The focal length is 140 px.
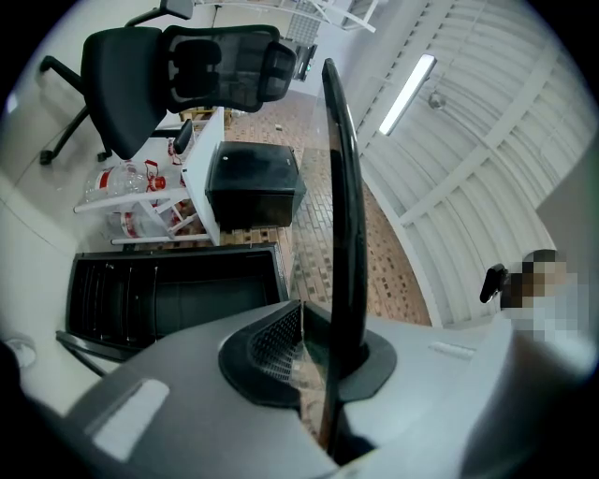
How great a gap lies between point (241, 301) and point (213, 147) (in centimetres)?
82.4

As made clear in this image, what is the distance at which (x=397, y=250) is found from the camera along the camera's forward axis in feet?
4.19

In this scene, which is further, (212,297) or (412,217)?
(412,217)

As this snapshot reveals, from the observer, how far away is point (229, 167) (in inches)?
23.38

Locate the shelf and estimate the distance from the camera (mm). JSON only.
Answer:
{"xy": [199, 181], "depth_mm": 455}

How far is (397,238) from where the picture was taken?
1374mm

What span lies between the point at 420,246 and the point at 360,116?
233.9 cm

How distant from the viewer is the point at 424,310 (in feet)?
3.34

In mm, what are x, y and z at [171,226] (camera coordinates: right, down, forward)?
(-675, -46, 583)

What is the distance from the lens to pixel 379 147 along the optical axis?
1860 millimetres

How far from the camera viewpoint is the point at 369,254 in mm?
1133

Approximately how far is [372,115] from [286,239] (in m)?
2.43

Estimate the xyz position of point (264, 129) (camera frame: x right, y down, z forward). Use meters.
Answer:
(-0.527, -1.519, 1.705)

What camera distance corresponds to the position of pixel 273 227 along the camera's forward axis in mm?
985

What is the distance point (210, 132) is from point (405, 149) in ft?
7.16

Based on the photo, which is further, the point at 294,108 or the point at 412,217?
the point at 294,108

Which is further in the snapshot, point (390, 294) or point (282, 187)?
point (390, 294)

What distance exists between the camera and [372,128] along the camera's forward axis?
6.042 feet

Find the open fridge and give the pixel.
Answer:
(168, 291)
